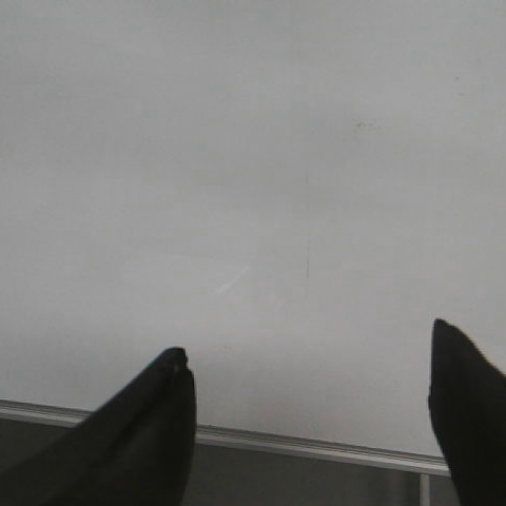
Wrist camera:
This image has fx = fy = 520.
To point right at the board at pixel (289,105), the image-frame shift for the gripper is up.
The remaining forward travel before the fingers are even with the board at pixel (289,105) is nineteen centimetres.
